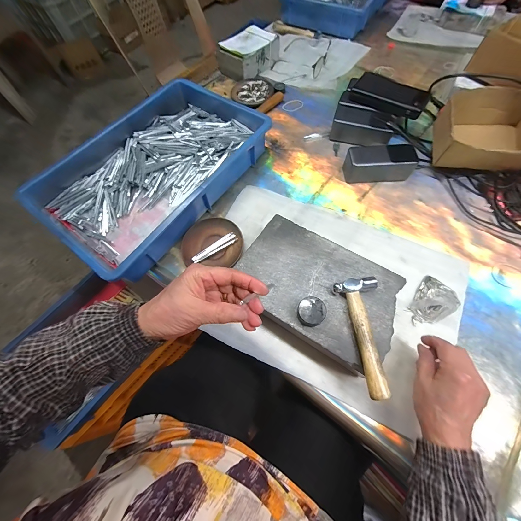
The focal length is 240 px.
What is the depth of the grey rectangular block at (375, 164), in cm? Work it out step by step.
Opposite edges: (343, 165), (418, 162)
Actual span ≈ 15.4 cm
Span in pixels = √((418 - 343)² + (165 - 162)²) = 75 px
Depth = focal length · actual span / span in pixels = 240 · 15.4 / 75 = 49.3 cm
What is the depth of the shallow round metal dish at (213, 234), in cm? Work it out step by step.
Opposite edges: (180, 243), (243, 243)
Actual span ≈ 11.9 cm
Span in pixels = 243 - 180 = 63 px
Depth = focal length · actual span / span in pixels = 240 · 11.9 / 63 = 45.3 cm
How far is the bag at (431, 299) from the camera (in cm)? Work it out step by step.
Opposite edges: (440, 281), (413, 323)
Actual span ≈ 8.0 cm
Span in pixels = √((440 - 413)² + (323 - 281)²) = 50 px
Depth = focal length · actual span / span in pixels = 240 · 8.0 / 50 = 38.4 cm
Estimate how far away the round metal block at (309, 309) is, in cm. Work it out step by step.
Opposite edges: (311, 296), (311, 327)
Actual span ≈ 4.3 cm
Span in pixels = 327 - 296 = 31 px
Depth = focal length · actual span / span in pixels = 240 · 4.3 / 31 = 33.3 cm
